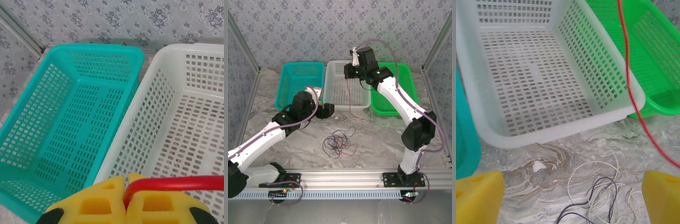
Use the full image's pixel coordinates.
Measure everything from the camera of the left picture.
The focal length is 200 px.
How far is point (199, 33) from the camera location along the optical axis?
41.2 cm

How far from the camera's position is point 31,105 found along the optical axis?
1.577ft

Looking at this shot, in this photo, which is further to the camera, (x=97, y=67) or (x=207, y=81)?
(x=97, y=67)

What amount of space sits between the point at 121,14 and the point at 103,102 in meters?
0.206

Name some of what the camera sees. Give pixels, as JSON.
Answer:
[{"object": "thin red cable", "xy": [206, 183]}]

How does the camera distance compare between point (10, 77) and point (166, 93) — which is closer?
point (166, 93)

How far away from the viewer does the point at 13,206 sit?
34.4 cm

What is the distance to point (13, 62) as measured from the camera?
704mm

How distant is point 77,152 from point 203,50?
333mm

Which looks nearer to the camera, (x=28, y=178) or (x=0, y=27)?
(x=28, y=178)

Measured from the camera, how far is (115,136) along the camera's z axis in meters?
0.321

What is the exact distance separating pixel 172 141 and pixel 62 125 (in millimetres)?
275

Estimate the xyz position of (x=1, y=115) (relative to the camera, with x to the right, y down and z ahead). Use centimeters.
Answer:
(-37.5, 1.3, 70.9)

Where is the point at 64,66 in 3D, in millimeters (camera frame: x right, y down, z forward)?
(-121, -117, 530)

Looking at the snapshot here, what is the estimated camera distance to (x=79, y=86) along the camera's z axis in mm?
558

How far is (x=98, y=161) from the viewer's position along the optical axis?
0.316m

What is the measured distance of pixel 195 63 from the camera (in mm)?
364

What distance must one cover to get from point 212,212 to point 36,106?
0.420 meters
